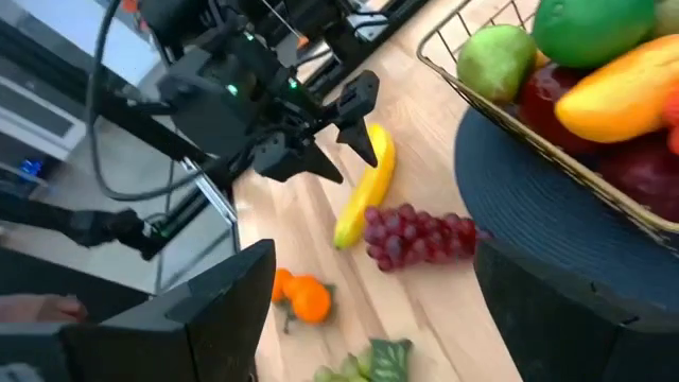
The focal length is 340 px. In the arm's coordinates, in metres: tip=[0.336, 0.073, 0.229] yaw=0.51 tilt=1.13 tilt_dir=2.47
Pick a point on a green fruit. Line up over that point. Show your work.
Green fruit: at (495, 62)
Going straight down, the gripper lands at: (549, 363)
Error right in the image ≈ 0.051 m, after correcting for the viewing angle (in raw pixels, the point is left of the landing spot)
Error up in the image ≈ 0.227 m
Image right, in the arm's axes = (cos(yaw), sin(yaw)) = (cos(0.51), sin(0.51)) = (0.873, 0.488)
Image up, in the arm's axes = (-sin(yaw), cos(yaw)) = (-0.488, 0.873)
Move = error right × image right + error up × image up = 0.051 × (0.873, 0.488) + 0.227 × (-0.488, 0.873) = (-0.066, 0.223) m
New position = tip + move = (0.336, 0.073) + (-0.066, 0.223) = (0.270, 0.296) m
Distance to move = √((-0.066)² + 0.223²) = 0.233 m
Lined up to begin with (within 0.02 m)? 0.233 ≥ 0.02, so no
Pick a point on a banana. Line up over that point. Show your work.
Banana: at (368, 194)
Going straight down, the gripper lands at: (549, 363)
Error right in the image ≈ -0.134 m
Error up in the image ≈ 0.200 m
Image right, in the arm's axes = (cos(yaw), sin(yaw)) = (cos(0.51), sin(0.51)) = (0.873, 0.488)
Image up, in the arm's axes = (-sin(yaw), cos(yaw)) = (-0.488, 0.873)
Move = error right × image right + error up × image up = -0.134 × (0.873, 0.488) + 0.200 × (-0.488, 0.873) = (-0.215, 0.109) m
New position = tip + move = (0.336, 0.073) + (-0.215, 0.109) = (0.121, 0.182) m
Distance to move = √((-0.215)² + 0.109²) = 0.241 m
Lined up to begin with (within 0.02 m)? 0.241 ≥ 0.02, so no
